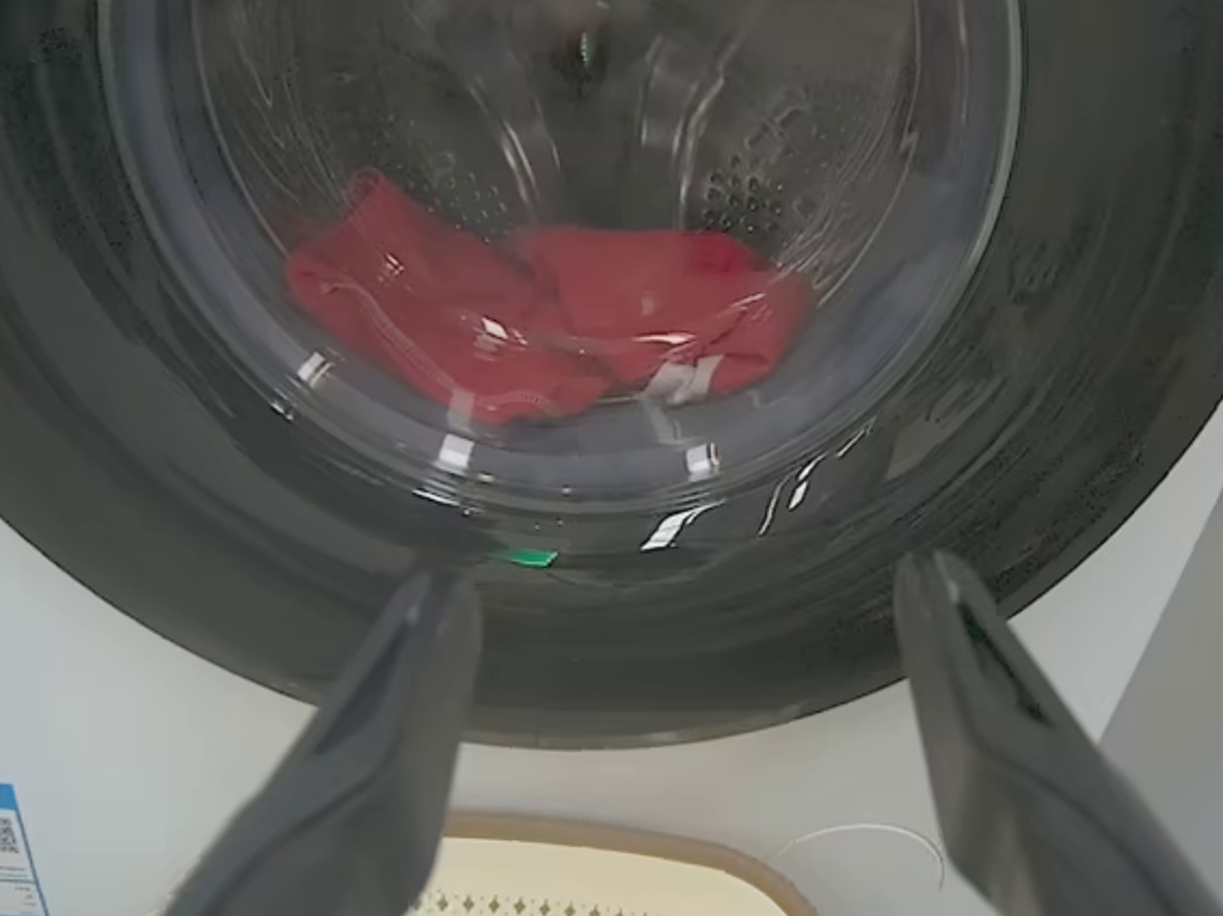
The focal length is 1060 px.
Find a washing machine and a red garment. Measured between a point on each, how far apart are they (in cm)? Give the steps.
Washing machine: at (521, 119), depth ≈ 42.9 cm
Red garment: at (657, 314), depth ≈ 47.1 cm
Difference across the image ≈ 9.3 cm
Depth difference = 47.1 − 42.9 = 4.2 cm
Distance = √(difference across the image² + depth difference²) = √(9.3² + 4.2²) = 10.2 cm
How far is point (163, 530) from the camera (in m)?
0.366
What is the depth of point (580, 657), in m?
0.402
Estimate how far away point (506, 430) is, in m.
0.440
